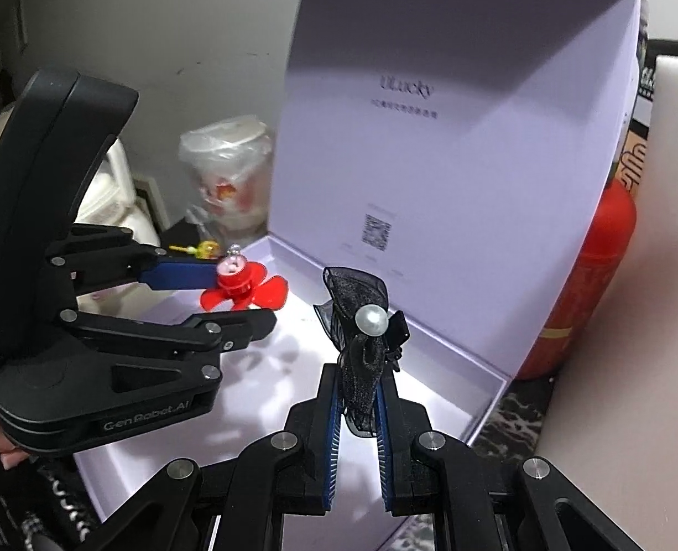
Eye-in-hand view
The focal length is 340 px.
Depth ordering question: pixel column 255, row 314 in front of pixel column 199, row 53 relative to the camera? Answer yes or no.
yes
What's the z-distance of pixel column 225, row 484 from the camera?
2.5 in
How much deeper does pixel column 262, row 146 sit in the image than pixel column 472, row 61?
6.6 in
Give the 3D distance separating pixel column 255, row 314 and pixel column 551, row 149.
6.3 in
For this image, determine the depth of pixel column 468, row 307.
7.0 in
